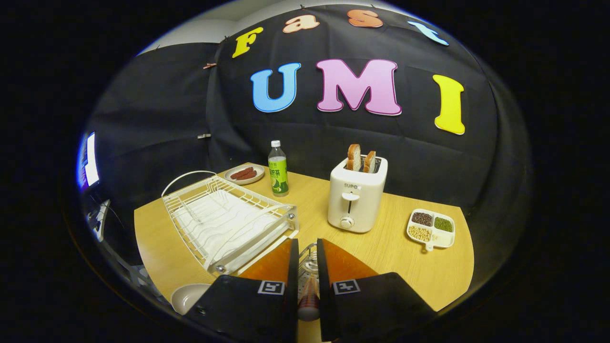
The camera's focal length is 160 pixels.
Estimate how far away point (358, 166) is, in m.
0.400
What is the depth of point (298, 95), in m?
0.605
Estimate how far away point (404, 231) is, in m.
0.327
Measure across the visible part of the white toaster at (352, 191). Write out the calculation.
True size ≈ 11.2 cm
Edge pixels: (330, 187), (381, 197)
Size in the image = sqrt((381 - 330)^2 + (197 - 187)^2) = 52 px
